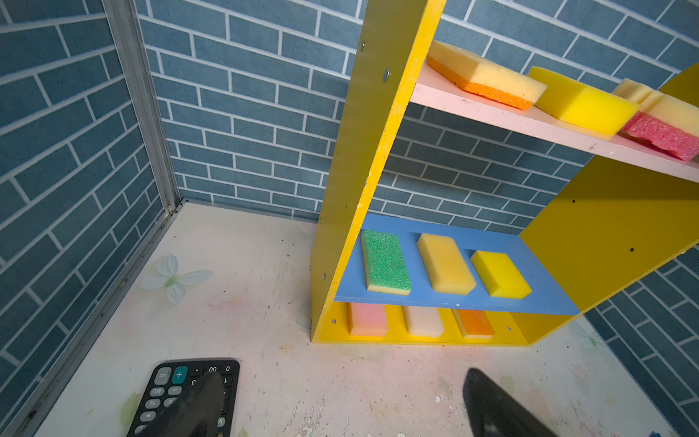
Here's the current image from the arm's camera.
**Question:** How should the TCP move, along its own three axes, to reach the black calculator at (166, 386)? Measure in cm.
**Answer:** The fingertips will meet the black calculator at (166, 386) after a gripper-frame move of 24.4 cm left, 24.3 cm down and 16.6 cm forward.

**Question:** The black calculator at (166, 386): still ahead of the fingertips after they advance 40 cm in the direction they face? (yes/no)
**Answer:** no

